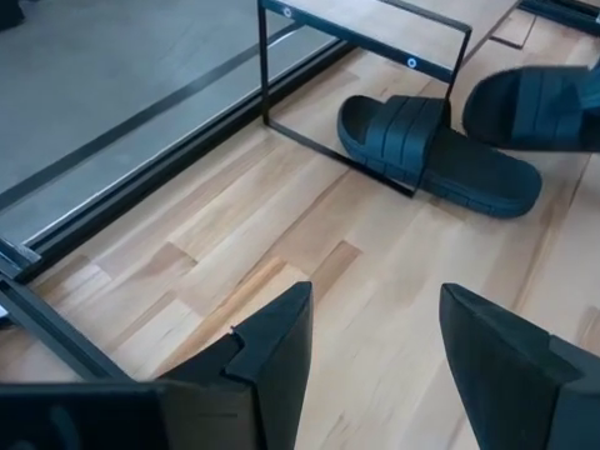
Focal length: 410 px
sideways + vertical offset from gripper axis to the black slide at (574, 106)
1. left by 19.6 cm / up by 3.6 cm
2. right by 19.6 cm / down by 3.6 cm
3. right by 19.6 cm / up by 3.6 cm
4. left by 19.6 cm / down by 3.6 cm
3.

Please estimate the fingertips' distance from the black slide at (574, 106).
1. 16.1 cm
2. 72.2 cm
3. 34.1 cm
3.

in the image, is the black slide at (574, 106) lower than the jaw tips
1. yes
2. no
2.

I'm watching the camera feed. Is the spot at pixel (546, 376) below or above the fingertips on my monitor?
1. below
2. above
1.

